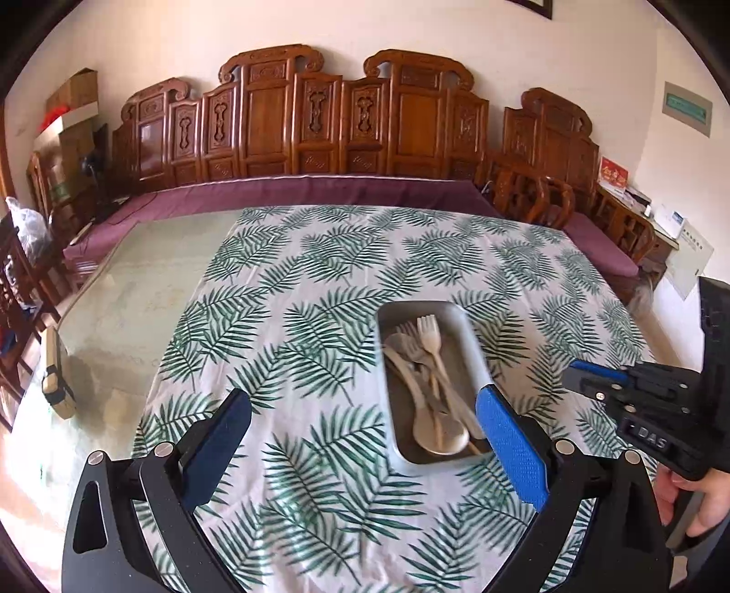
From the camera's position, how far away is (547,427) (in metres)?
0.291

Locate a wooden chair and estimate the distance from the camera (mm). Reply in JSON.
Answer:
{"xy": [538, 192], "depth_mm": 734}

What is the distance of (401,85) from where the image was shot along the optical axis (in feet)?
3.170

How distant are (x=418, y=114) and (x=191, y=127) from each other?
1.125 metres

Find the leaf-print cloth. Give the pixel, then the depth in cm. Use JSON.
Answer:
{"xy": [297, 283], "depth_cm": 46.1}

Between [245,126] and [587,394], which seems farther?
[245,126]

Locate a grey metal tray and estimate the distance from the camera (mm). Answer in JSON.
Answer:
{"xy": [470, 340], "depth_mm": 338}

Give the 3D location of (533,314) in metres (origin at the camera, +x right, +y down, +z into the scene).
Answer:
(0.304, 0.006, 0.442)

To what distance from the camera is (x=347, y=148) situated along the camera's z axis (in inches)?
44.48

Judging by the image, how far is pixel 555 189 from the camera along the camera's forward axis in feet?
2.538

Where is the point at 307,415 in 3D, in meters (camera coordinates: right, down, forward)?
(-0.066, 0.121, 0.302)

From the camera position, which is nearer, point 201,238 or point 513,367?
point 513,367

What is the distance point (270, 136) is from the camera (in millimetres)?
1078

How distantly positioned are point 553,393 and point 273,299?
17.88 inches

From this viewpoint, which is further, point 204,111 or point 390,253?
point 204,111

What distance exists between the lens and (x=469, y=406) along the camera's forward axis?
0.317m

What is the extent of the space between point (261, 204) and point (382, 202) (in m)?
0.435

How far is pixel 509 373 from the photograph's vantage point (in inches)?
13.93

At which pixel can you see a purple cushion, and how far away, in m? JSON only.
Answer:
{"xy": [297, 192], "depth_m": 1.001}

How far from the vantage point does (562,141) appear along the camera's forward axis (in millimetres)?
1040

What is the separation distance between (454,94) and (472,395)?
1323 mm

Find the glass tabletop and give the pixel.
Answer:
[136, 283]
